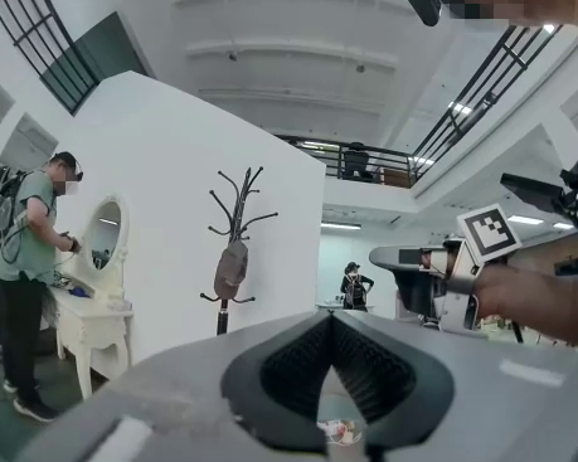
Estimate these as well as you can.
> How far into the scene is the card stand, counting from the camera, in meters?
Can't see any card stand
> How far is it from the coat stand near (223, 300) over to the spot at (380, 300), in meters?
About 3.66m
